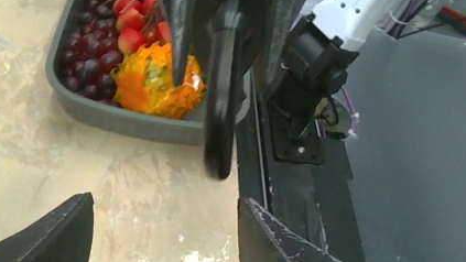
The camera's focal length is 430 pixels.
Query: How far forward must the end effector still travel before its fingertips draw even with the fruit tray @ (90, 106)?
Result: 26.8 centimeters along the approach axis.
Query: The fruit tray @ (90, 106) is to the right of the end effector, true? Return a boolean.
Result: False
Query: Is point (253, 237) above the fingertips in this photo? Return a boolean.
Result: False.
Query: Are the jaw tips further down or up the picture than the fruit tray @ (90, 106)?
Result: The jaw tips are further down in the picture.
